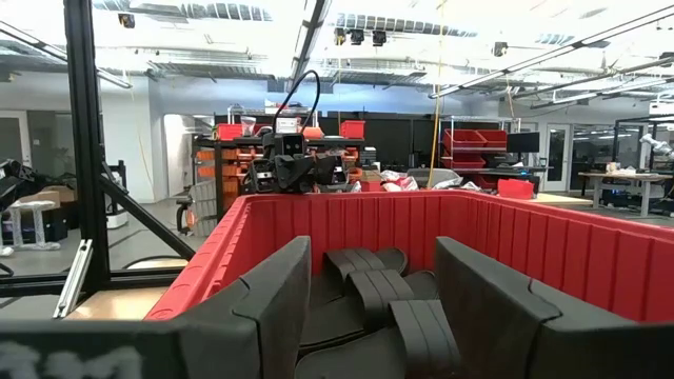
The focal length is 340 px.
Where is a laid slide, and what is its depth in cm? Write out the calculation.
Pixel: (350, 317)
Edge pixels: (350, 274), (373, 331)
Span in pixels = sqrt((373 - 350)^2 + (331 - 274)^2) = 61 px
Physical span: about 8.5 cm
Distance from the camera = focal length * physical span / span in pixels = 340 * 8.5 / 61 = 47.4 cm
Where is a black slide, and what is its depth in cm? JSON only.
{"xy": [411, 351], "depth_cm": 33.7}
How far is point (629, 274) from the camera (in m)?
0.35
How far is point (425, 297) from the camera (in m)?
0.47
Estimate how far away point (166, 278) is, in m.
0.69
